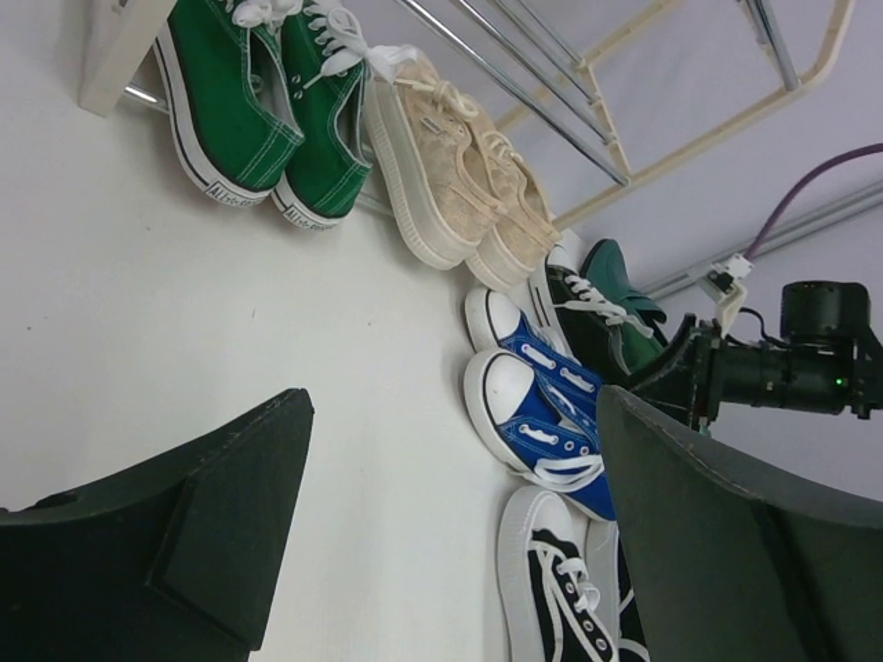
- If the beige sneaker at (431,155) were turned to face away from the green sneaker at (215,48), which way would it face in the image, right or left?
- right
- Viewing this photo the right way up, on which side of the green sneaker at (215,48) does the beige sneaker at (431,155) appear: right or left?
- right
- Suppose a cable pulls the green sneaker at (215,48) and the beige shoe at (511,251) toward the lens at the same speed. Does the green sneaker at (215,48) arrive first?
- yes
